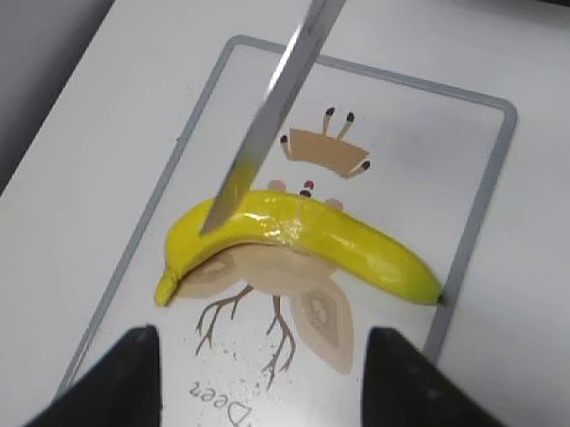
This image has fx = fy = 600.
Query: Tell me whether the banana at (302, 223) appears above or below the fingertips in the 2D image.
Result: Above
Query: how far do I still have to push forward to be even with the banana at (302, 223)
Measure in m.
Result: 0.252 m
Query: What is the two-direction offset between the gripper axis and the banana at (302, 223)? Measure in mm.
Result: Right by 30 mm, then down by 67 mm
